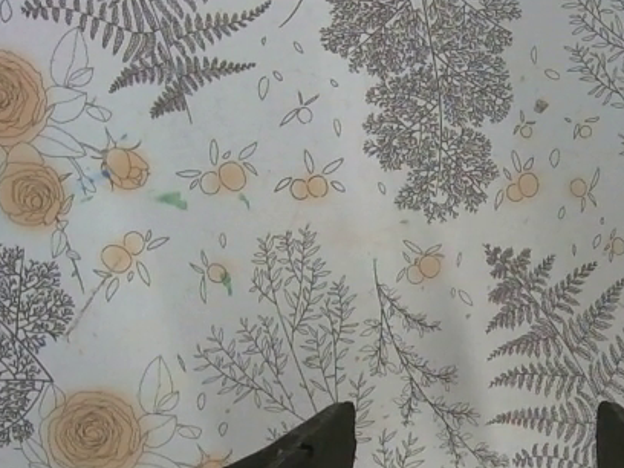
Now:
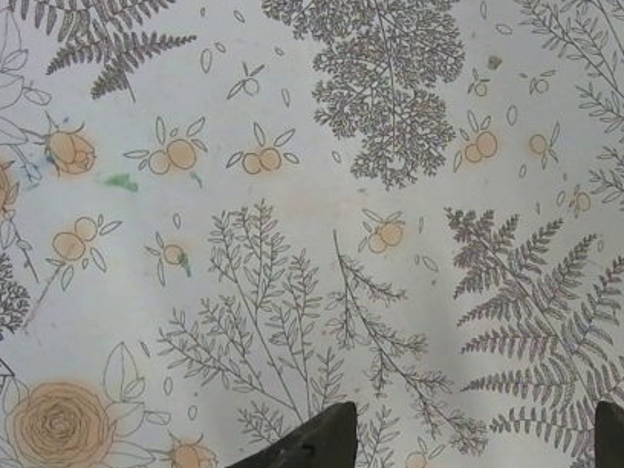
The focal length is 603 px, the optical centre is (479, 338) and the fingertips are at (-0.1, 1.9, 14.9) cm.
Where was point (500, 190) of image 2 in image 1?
[538, 229]
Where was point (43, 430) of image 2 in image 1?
[76, 437]
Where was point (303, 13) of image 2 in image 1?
[360, 47]
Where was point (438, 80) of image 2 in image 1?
[485, 119]
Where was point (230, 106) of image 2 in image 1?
[282, 133]
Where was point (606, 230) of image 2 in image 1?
out of view
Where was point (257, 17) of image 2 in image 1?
[316, 49]
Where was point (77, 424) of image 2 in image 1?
[109, 433]
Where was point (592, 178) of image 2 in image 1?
out of view
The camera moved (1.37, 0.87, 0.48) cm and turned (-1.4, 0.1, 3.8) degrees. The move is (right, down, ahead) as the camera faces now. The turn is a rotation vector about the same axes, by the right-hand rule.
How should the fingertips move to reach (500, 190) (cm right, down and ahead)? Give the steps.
Match in image 1: (538, 229)
Lens distortion: small
Corrected for the turn = (538, 229) rotated by (1.4, -0.1, -3.8) degrees = (529, 210)
Shift in x = 529 - 500 = 29 px
Pixels from centre = 529 - 479 = 50 px
Depth = (focal length * move right - pixels from centre * move ahead) / shift = (603 * 1.37 - 50 * 0.48) / 29 = (826.11 - 24) / 29 = 802.11 / 29 = 27.7 cm
Right of the camera = (x - centre x) * depth / focal length = (500 - 479) * 27.7 / 603 = 1.0 cm
Down from the camera = (y - centre y) * depth / focal length = (190 - 338) * 27.7 / 603 = -6.8 cm
Offset = (right, down, depth) - fingertips = (1.0, -6.8, 27.7) - (-0.1, 1.9, 14.9) = (1.1, -8.7, 12.8) cm
Would closing now pinch that exact spot? no
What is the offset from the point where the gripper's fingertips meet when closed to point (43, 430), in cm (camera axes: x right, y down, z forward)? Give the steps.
Match in image 1: (76, 437)
Lens distortion: small
Corrected for the turn = (76, 437) rotated by (1.4, -0.1, -3.8) degrees = (83, 448)
Shift in x = 83 - 43 = 40 px
Pixels from centre = 83 - 479 = -396 px
Depth = (focal length * move right - pixels from centre * move ahead) / shift = (603 * 1.37 - (-396) * 0.48) / 40 = (826.11 - (-190.08)) / 40 = 1016.19 / 40 = 25.4 cm
Right of the camera ≈ -18.6 cm
Down from the camera ≈ 3.9 cm
Offset = (right, down, depth) - fingertips = (-18.6, 3.9, 25.4) - (-0.1, 1.9, 14.9) = (-18.5, 2.0, 10.5) cm
Would closing now pinch that exact spot? no
